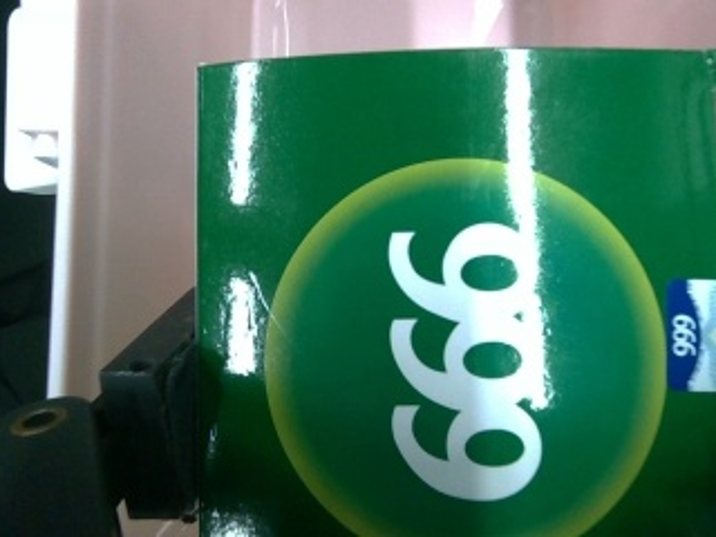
the green box at (464, 289) z distance from camera:
0.07 m
camera depth of point (59, 345):
0.10 m
depth to point (41, 298):
0.24 m
camera range to point (690, 401):
0.06 m
